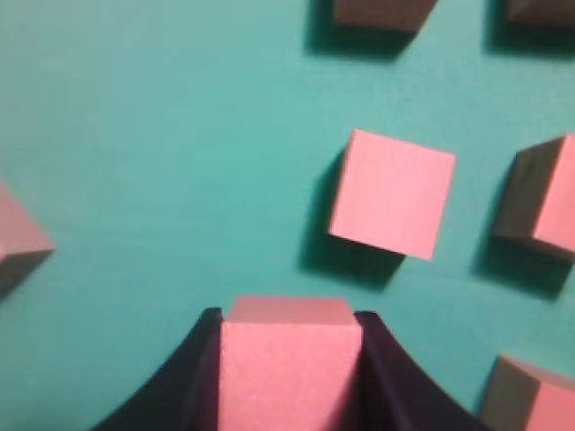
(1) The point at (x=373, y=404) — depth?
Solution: 3.2 inches.
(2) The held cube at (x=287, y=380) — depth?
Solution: 4.0 inches.
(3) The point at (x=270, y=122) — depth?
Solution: 6.5 inches.
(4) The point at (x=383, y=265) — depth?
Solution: 6.5 inches.
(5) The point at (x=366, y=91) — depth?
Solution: 6.4 inches.
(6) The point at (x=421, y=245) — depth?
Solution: 5.3 inches.
